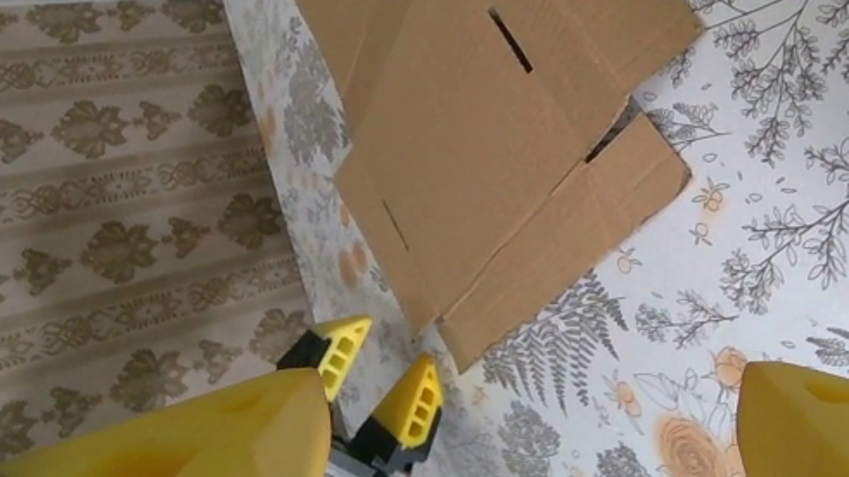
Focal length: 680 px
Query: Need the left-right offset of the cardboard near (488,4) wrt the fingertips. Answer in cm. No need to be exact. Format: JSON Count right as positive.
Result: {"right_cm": -2}
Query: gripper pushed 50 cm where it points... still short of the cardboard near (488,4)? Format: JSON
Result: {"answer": false}
